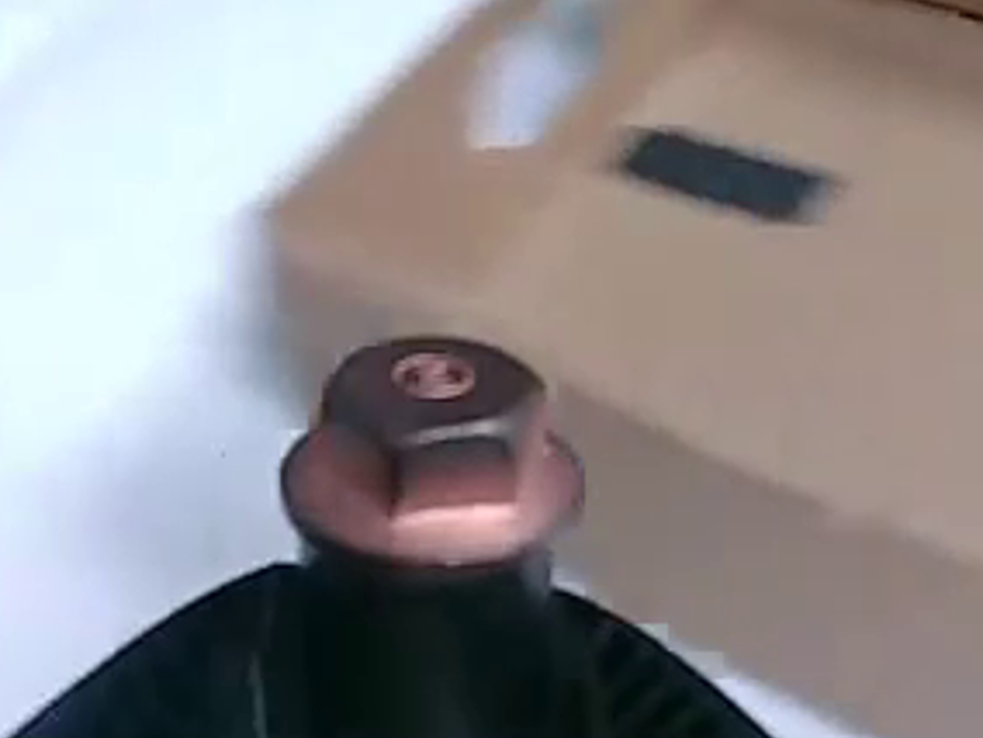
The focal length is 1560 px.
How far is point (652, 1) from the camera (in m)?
0.37
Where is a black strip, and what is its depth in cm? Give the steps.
Location: (673, 161)
Edges: (632, 149), (817, 204)
Apparent size = sqrt((817 - 632)^2 + (204 - 149)^2) = 193 px
True size: about 4.6 cm
Depth = focal length * true size / apparent size = 1560 * 4.6 / 193 = 37.2 cm
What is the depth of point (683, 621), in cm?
26.6
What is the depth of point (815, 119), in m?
0.36
